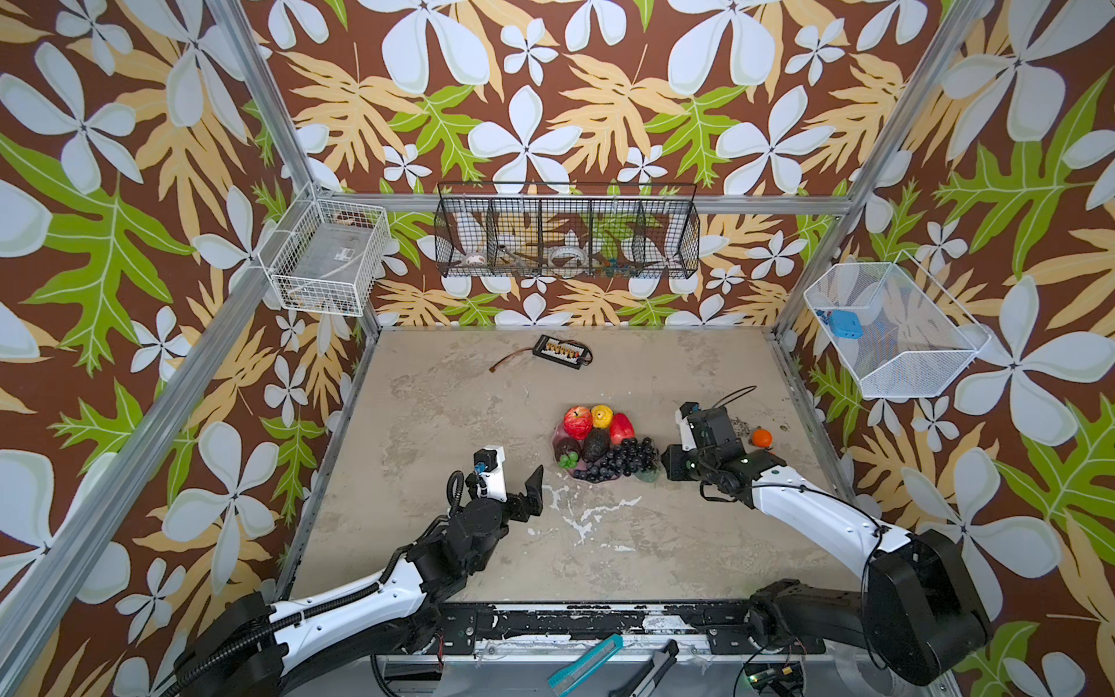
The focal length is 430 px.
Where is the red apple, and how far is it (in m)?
(577, 422), 0.943 m
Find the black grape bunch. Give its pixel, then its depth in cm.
(605, 469), 90.5 cm
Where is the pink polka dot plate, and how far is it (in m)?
(568, 470), 0.926 m
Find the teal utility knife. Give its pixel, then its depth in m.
(578, 668), 0.714 m
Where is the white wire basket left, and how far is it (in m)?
(325, 255), 0.869 m
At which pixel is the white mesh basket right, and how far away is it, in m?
(916, 338), 0.794 m
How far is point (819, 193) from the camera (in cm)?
94.2
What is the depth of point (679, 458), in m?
0.79
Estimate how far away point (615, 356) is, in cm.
116.7
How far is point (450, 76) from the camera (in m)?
0.77
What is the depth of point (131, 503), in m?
0.51
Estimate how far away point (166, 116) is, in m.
0.60
